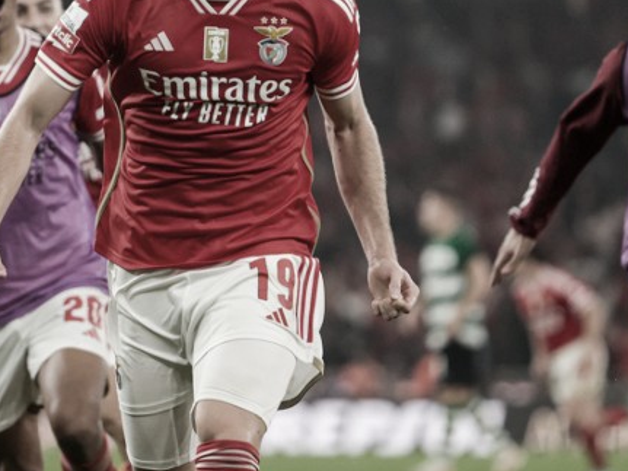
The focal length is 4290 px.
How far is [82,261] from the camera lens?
17060 mm

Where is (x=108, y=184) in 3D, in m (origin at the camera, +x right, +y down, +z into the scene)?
(-0.65, -0.16, 13.59)

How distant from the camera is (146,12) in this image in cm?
1278

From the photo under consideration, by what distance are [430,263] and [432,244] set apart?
0.18 m

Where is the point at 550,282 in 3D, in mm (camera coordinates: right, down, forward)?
(2146, 424, 39165)

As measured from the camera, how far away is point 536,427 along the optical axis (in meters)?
48.3

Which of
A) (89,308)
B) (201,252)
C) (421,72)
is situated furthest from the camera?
(421,72)

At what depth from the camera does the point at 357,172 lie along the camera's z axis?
13284mm

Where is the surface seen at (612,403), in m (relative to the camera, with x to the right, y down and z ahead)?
(3.32, 1.86, 47.85)

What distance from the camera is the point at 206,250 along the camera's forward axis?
12.9m

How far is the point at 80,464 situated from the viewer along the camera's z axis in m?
16.4

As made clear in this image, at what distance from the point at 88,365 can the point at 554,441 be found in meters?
32.5

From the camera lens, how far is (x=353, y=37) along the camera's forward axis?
1310 cm

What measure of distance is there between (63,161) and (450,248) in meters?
23.0

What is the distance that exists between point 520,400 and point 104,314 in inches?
1210

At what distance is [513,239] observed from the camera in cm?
1660

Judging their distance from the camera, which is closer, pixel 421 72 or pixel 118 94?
pixel 118 94

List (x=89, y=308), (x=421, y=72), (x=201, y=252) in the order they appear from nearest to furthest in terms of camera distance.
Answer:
(x=201, y=252) < (x=89, y=308) < (x=421, y=72)

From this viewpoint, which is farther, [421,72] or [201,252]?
[421,72]

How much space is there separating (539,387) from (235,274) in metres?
35.1

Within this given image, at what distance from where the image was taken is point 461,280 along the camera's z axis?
40.0 metres

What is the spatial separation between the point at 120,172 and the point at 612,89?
3.21m

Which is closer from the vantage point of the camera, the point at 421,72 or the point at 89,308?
the point at 89,308
